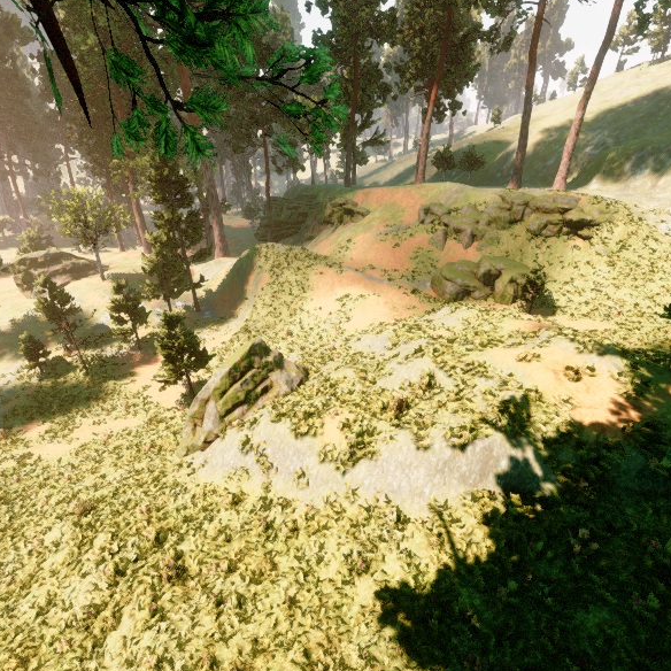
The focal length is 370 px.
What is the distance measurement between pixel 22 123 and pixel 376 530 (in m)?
81.4

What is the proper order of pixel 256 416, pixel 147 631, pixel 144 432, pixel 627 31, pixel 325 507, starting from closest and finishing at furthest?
pixel 147 631, pixel 325 507, pixel 256 416, pixel 144 432, pixel 627 31

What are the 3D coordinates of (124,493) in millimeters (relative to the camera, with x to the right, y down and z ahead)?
(-8311, 6224, 14290)

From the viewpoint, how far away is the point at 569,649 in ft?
22.7

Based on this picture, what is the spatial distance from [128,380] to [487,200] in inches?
1354

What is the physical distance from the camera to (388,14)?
4006cm

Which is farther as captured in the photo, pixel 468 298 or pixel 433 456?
pixel 468 298

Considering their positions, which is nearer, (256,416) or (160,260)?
(256,416)

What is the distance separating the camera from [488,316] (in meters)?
19.6

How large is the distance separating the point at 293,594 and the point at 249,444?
573cm

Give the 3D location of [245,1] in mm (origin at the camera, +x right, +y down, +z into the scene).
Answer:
(-406, -1499, 1643)

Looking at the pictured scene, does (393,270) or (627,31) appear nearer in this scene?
(393,270)

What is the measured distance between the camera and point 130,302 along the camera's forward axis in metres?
28.4

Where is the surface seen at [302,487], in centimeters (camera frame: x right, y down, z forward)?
(-110, 507, 1221)

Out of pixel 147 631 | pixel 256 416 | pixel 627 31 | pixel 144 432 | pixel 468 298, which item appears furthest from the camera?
pixel 627 31

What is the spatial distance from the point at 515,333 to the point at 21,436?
28.1m

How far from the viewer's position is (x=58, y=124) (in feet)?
212

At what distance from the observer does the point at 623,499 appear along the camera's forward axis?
9169mm

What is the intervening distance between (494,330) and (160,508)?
53.3 ft

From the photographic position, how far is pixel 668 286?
78.8 feet

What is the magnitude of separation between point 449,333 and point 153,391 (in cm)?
1990

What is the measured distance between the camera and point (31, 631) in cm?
1001

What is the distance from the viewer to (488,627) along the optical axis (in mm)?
7532
